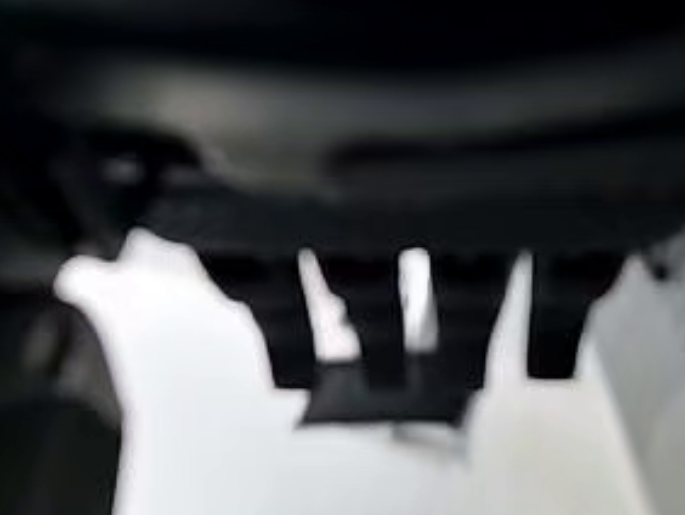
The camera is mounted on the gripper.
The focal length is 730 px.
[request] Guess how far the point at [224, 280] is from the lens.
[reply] 4.2 in
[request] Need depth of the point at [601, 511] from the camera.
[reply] 4.7 in
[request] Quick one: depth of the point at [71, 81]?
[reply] 2.3 in
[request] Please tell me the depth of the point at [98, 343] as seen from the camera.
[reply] 3.3 in
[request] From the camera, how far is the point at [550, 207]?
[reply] 3.1 in
